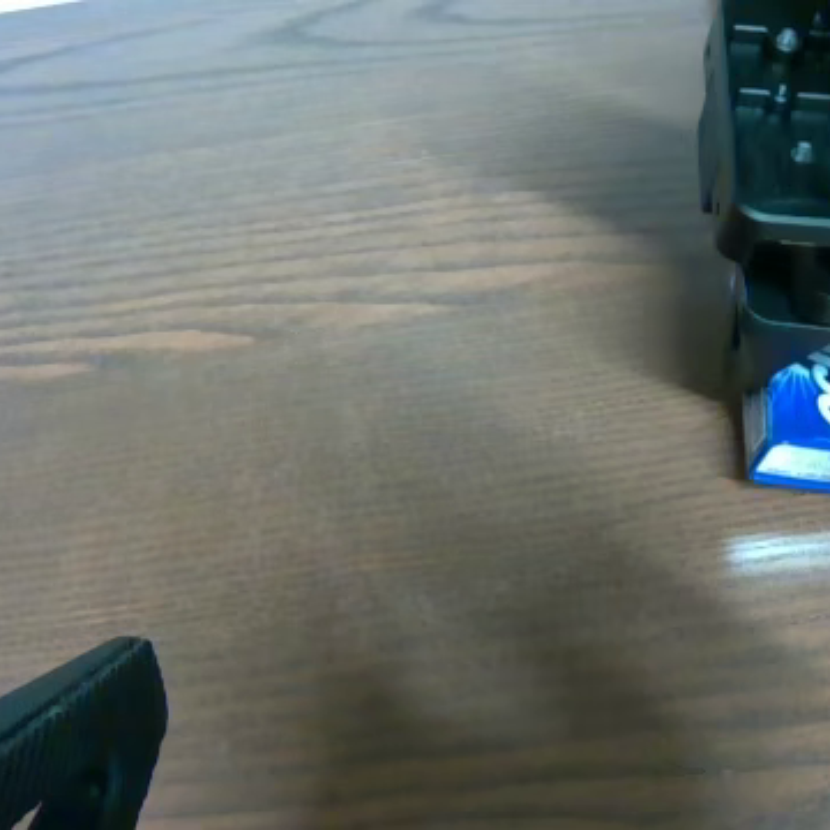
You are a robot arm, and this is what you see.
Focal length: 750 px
Operator: Operator question: is the blue snack bar to the gripper's left in this view? True or false?
Robot: False.
Operator: Robot self-check: advance 6 centimetres in gripper direction; still short of the blue snack bar? True or false?
Robot: True.
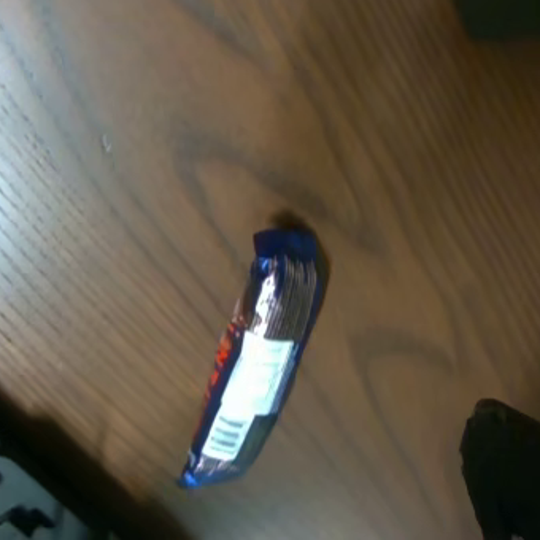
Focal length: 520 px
Operator: Operator question: is the glossy blue snack packet to the gripper's left in this view? True or false?
Robot: False.
Operator: Robot self-check: advance 7 centimetres in gripper direction; still short of the glossy blue snack packet? True or false?
Robot: True.
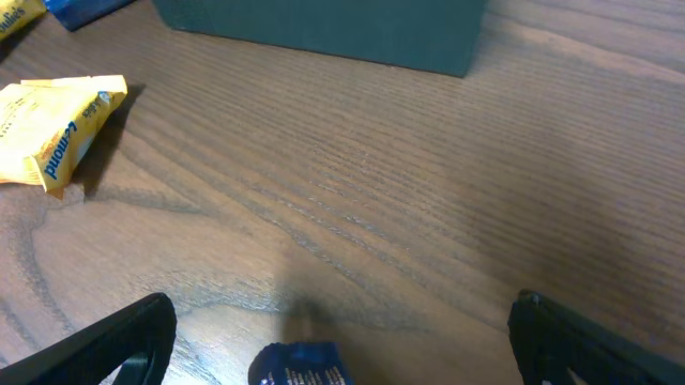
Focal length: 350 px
Operator: Operator question: is the small blue packet at column 301, row 363 to the gripper's left in this view? True or false?
Robot: True.
Operator: Robot self-check: advance 5 centimetres in gripper direction; still short of the yellow packet at column 56, row 111? True or false?
Robot: True.
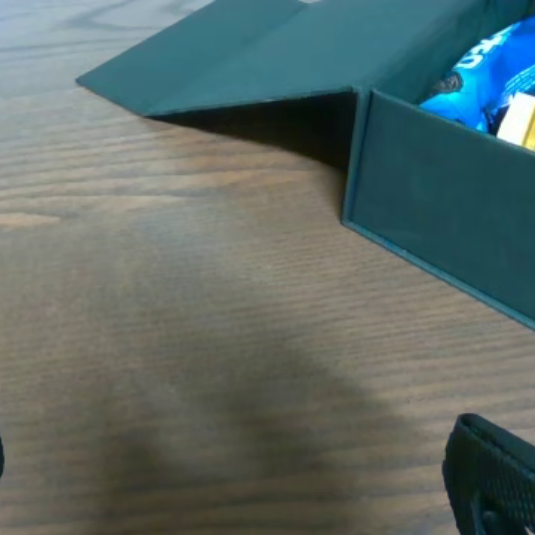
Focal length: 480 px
Operator: Operator question: is the glossy blue snack packet at column 520, row 54 to the gripper's left in this view? True or false?
Robot: False.
Operator: Robot self-check: advance 9 centimetres in gripper direction; still short of the glossy blue snack packet at column 520, row 54? True or false?
Robot: True.
